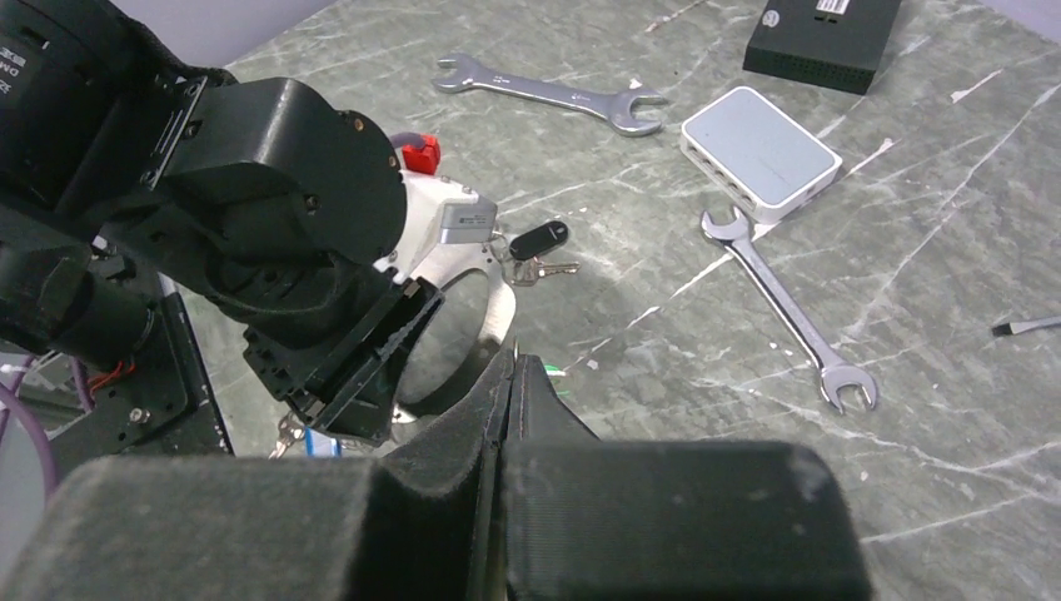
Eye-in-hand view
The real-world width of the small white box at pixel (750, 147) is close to 7.2 cm.
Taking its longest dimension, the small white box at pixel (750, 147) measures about 10.7 cm.
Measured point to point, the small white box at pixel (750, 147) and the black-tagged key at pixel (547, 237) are 16.7 cm apart.
